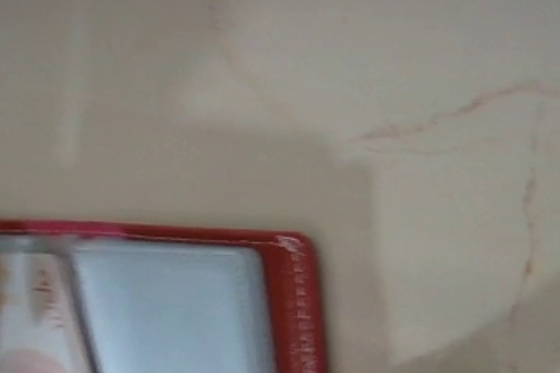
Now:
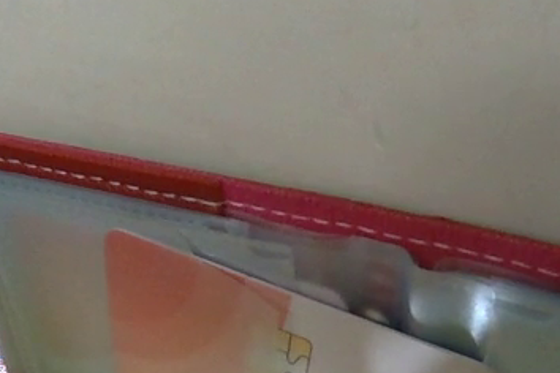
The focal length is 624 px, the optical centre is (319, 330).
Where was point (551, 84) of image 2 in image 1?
[95, 172]
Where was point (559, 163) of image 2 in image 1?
[108, 198]
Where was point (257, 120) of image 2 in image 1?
[27, 203]
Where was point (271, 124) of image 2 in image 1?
[31, 203]
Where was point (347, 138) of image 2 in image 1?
[53, 203]
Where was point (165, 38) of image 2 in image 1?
out of view
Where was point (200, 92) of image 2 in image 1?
[8, 196]
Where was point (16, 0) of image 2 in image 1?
out of view
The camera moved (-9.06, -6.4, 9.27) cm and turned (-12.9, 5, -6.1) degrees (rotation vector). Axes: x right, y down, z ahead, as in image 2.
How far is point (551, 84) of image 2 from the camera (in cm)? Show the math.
Same point in image 1: (95, 172)
Lens distortion: small
Without the rotation = (95, 172) rotated by (12.9, -5, 6.1) degrees = (35, -29)
Disparity in x = 35 - 551 = -516 px
Pixels from centre = 35 - 319 = -284 px
Depth = (focal length * move right - pixels from centre * move ahead) / disparity = (624 * (-9.06) - (-284) * 9.27) / (-516) = (-5653.44 - (-2632.68)) / (-516) = -3020.76 / (-516) = 5.9 cm
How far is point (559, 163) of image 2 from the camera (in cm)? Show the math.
Same point in image 1: (108, 198)
Lens distortion: small
Without the rotation = (108, 198) rotated by (12.9, -5, 6.1) degrees = (50, 5)
Disparity in x = 50 - 559 = -509 px
Pixels from centre = 50 - 319 = -269 px
Depth = (focal length * move right - pixels from centre * move ahead) / disparity = (624 * (-9.06) - (-269) * 9.27) / (-509) = (-5653.44 - (-2493.63)) / (-509) = -3159.81 / (-509) = 6.2 cm
